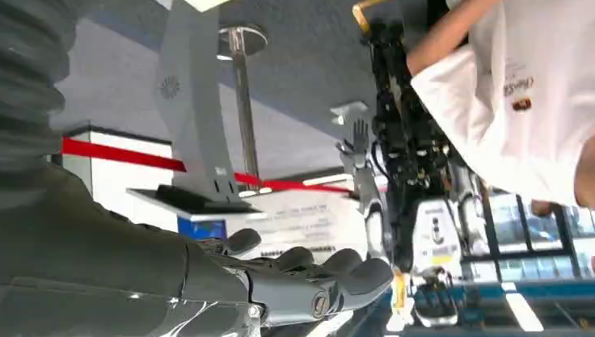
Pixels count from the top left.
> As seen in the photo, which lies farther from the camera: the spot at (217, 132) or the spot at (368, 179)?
The spot at (368, 179).
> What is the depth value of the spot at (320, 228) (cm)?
781 centimeters.
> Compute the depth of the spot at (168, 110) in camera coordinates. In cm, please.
135 centimeters.
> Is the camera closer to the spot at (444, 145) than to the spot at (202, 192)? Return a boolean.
False
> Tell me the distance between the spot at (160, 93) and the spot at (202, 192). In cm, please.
44 centimeters.
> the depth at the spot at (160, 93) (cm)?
137 centimeters.
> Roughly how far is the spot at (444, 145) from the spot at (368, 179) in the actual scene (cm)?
53 centimeters.
